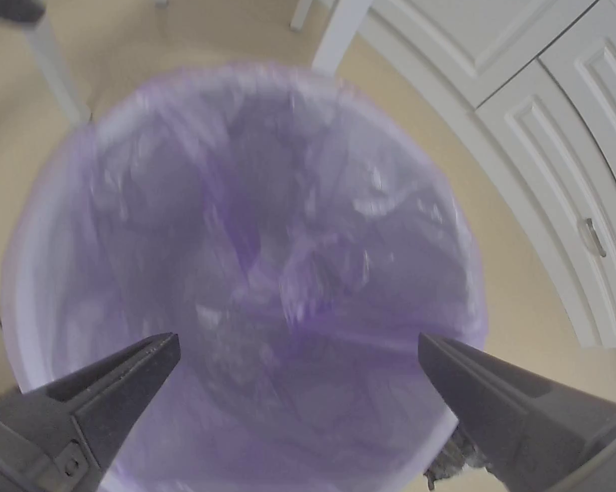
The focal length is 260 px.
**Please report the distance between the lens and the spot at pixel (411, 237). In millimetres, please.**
approximately 162 mm

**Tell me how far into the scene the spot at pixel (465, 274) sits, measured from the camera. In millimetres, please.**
approximately 145 mm

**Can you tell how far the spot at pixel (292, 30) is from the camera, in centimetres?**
approximately 47.7 cm

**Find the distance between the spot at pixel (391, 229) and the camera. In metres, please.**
approximately 0.168 m

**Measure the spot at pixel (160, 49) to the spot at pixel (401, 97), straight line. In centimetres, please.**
approximately 53.5 cm

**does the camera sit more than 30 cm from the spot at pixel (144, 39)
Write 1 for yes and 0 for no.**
1

